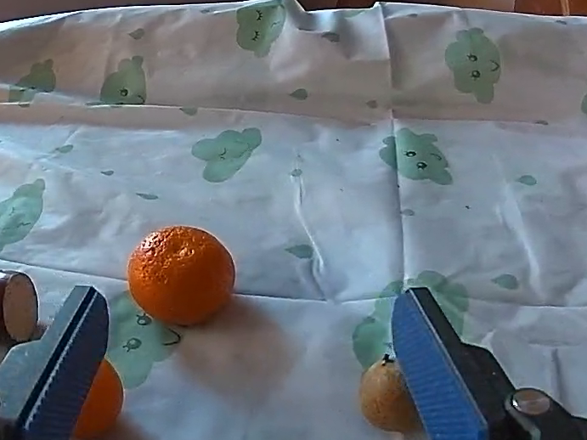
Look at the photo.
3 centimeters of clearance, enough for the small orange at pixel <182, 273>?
no
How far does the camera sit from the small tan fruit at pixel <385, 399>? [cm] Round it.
around 16 centimeters
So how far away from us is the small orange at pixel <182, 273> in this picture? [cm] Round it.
around 21 centimeters
